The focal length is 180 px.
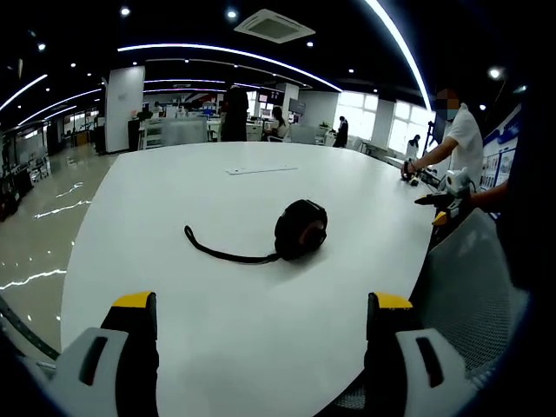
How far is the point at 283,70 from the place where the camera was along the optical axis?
4.755 m

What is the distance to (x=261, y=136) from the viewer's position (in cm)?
349.4

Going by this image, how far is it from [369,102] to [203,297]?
7.014 metres

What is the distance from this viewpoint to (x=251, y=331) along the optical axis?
0.564ft

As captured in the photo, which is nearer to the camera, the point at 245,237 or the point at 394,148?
the point at 245,237

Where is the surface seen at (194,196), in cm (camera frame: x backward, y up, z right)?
(-42.1, 3.7, -18.3)

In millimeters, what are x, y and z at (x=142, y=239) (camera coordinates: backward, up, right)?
(-263, -48, -221)

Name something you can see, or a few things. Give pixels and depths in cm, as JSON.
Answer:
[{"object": "tape measure", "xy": [301, 228], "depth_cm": 25.2}]

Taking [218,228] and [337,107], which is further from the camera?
[337,107]

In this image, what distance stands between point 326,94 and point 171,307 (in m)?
7.773

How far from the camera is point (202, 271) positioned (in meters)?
0.236

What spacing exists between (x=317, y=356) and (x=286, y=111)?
5044 millimetres

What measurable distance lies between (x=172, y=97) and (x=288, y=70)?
4.311 m

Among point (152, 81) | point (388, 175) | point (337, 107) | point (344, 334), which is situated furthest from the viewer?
point (337, 107)

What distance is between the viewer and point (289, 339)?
0.551 ft

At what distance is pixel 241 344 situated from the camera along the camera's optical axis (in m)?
0.156

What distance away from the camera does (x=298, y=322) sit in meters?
0.188

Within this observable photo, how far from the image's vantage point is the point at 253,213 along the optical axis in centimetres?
39.3
